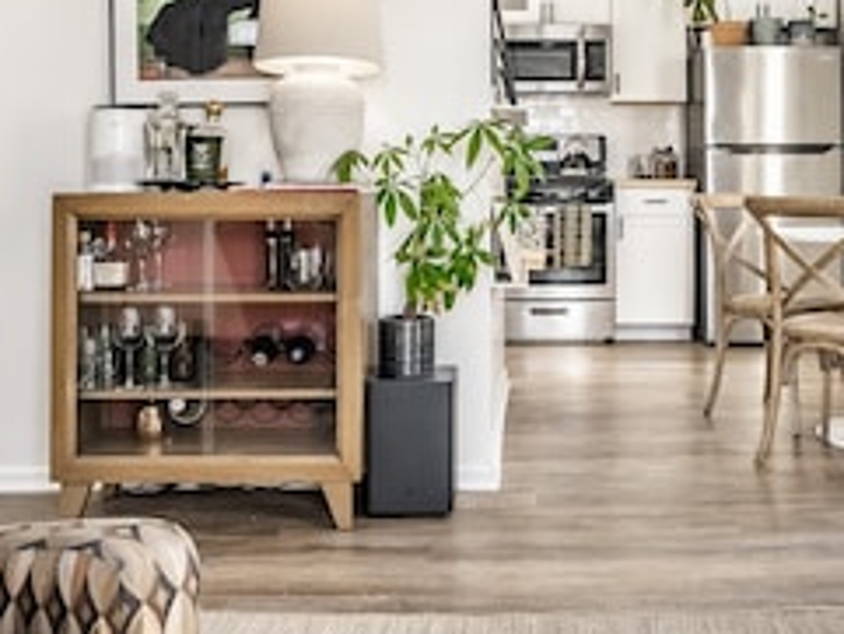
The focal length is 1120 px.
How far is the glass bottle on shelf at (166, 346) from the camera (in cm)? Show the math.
Opposite edges: (165, 305), (169, 386)
True span ≈ 24.3 cm
Span in the image = √((169 − 165)² + (386 − 305)²) = 81 px
Depth = focal length × true span ÷ span in the image = 1120 × 24.3 ÷ 81 = 336.0 cm
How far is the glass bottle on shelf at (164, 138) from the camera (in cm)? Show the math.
Opposite edges: (164, 92), (163, 184)
True span ≈ 28.2 cm
Span in the image = √((164 − 163)² + (184 − 92)²) = 92 px
Depth = focal length × true span ÷ span in the image = 1120 × 28.2 ÷ 92 = 343.3 cm
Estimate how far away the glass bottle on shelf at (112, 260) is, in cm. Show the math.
Opposite edges: (109, 222), (109, 290)
True span ≈ 20.3 cm
Span in the image = 290 − 222 = 68 px
Depth = focal length × true span ÷ span in the image = 1120 × 20.3 ÷ 68 = 334.4 cm
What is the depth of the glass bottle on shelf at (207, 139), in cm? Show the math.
Opposite edges: (206, 102), (209, 187)
True span ≈ 26.3 cm
Span in the image = √((209 − 206)² + (187 − 102)²) = 85 px
Depth = focal length × true span ÷ span in the image = 1120 × 26.3 ÷ 85 = 346.5 cm
